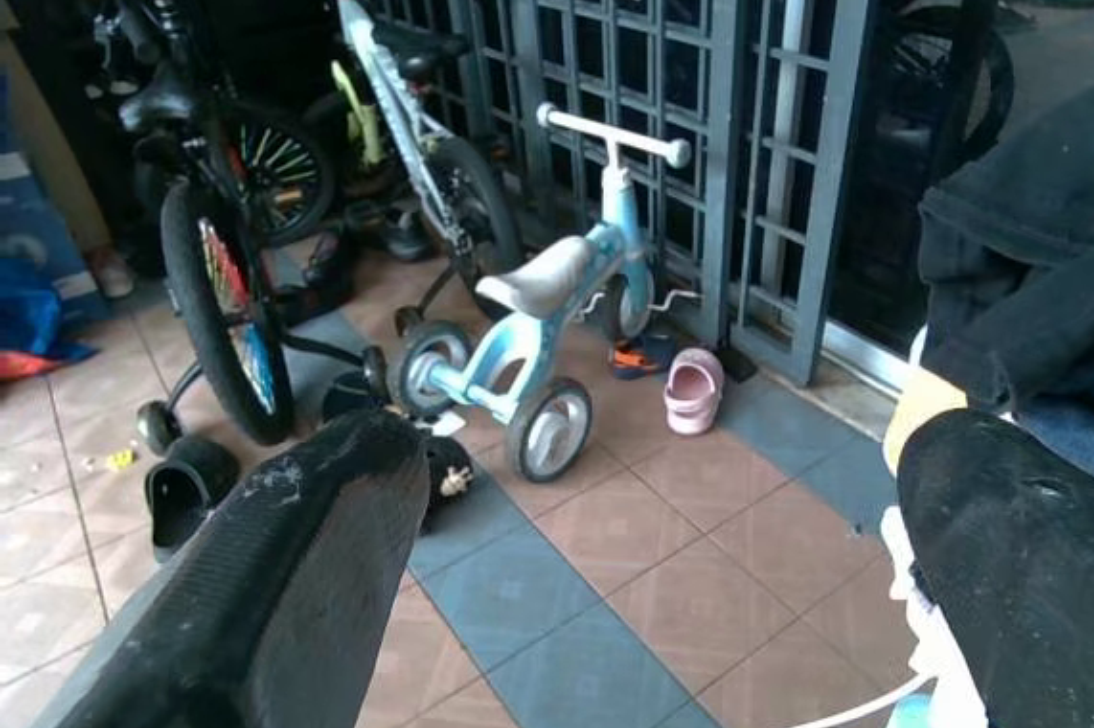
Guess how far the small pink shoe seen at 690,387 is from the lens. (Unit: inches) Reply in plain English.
The z-distance from the camera to the small pink shoe seen at 690,387 is 54.5 in.

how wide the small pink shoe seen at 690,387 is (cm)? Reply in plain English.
The width across the small pink shoe seen at 690,387 works out to 10.2 cm.

